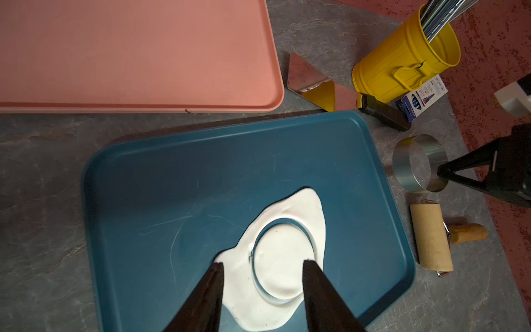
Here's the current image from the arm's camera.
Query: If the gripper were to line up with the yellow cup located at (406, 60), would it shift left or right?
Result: right
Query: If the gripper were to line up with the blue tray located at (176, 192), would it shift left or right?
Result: left
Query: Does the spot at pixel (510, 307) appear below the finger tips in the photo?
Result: yes
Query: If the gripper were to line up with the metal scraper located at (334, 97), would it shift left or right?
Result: right
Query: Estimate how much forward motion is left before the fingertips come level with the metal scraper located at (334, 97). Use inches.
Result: 10.7
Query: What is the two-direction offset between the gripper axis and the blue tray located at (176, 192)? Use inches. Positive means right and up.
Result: -3.6, -1.0
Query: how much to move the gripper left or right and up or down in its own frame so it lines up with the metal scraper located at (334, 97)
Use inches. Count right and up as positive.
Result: 4.8, 1.6
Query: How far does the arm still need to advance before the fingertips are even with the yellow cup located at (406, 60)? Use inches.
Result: 9.8
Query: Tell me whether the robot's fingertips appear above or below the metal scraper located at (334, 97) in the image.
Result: below
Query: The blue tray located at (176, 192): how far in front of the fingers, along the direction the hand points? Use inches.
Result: 3.9
